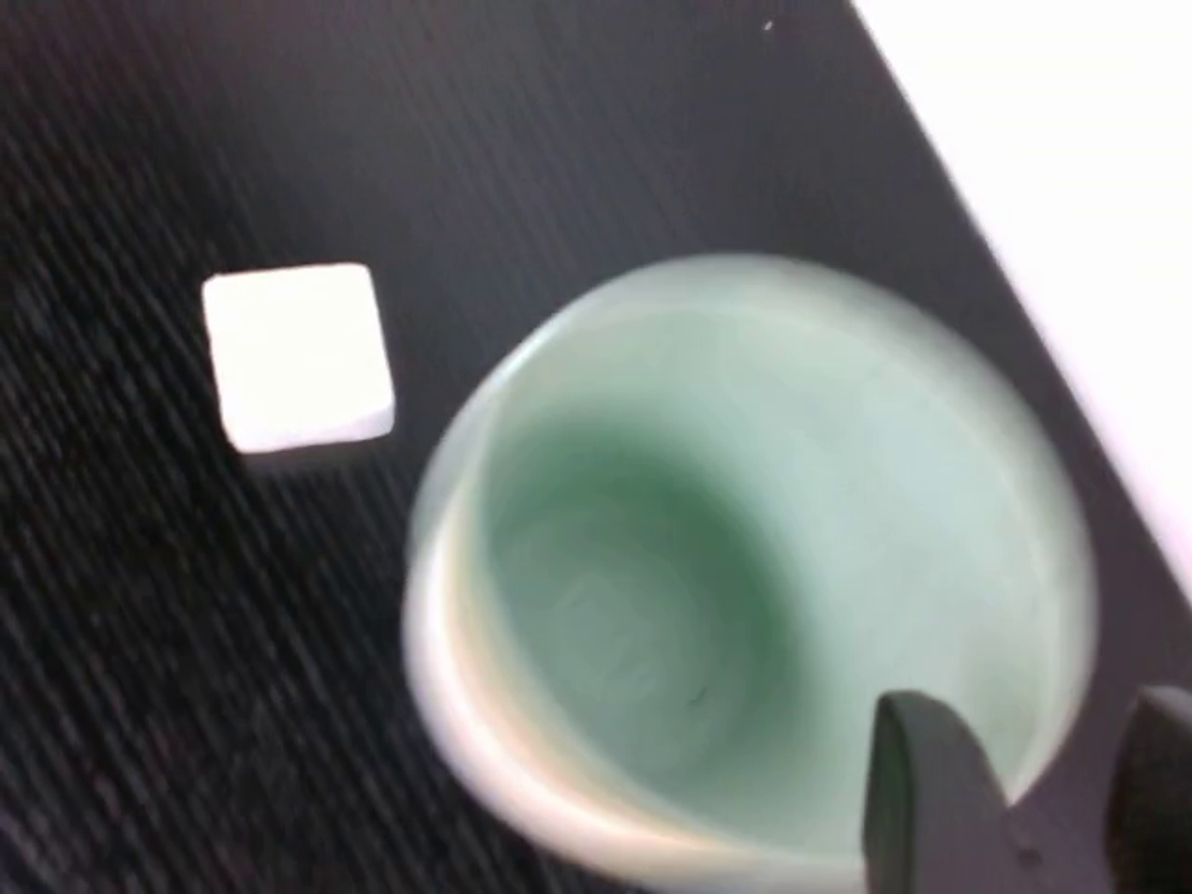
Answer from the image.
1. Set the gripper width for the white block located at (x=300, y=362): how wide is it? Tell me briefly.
Looks like 1.5 inches.
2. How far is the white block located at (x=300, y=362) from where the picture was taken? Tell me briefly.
10.5 inches or so.
